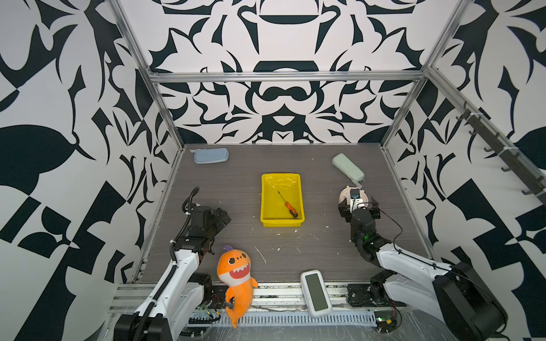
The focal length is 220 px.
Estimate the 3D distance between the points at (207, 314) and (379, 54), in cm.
116.6
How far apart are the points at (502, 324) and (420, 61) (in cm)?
92.9
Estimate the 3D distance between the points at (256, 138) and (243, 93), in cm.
28.7
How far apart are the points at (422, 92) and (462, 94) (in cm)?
23.2
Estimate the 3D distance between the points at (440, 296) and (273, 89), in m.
0.926
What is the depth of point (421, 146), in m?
0.978
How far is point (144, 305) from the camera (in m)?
0.434
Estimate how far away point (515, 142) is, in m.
0.604
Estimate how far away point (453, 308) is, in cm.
42.0
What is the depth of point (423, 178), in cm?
96.5
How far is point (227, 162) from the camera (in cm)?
115.0
